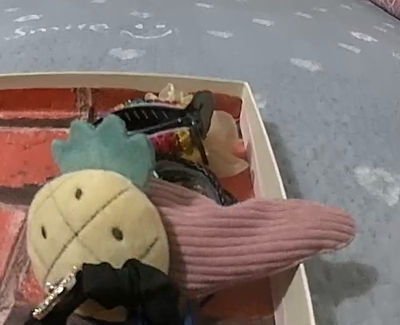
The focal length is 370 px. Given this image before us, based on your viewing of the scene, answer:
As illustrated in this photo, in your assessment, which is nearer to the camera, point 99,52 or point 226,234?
point 226,234

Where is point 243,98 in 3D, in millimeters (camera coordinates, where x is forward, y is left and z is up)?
(267, -32, 47)

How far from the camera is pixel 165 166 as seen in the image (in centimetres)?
18.3

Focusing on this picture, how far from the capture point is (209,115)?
0.21 metres

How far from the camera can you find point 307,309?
4.53 inches

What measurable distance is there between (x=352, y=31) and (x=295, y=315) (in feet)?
2.13

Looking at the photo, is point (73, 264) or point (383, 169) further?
point (383, 169)

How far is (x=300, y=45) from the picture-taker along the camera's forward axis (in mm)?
489

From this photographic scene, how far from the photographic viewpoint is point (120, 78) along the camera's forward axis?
260mm

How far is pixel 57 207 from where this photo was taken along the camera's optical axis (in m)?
0.12

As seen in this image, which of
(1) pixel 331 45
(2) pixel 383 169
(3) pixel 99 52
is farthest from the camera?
(1) pixel 331 45

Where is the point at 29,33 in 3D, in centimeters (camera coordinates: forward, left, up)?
(46.4, 23.4, 19.1)

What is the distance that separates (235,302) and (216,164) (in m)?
0.09

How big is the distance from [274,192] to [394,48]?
56.1 centimetres

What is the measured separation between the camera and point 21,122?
0.26 meters

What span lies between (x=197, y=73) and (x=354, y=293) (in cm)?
25.7

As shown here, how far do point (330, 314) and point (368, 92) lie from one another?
0.965ft

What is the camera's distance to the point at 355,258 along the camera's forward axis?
17.7cm

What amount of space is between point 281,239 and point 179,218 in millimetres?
38

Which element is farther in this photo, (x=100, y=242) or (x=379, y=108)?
(x=379, y=108)

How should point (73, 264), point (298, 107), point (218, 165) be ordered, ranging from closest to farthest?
point (73, 264), point (218, 165), point (298, 107)

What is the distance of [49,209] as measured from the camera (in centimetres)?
12.6

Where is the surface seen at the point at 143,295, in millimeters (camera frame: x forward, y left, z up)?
(105, 17, -40)
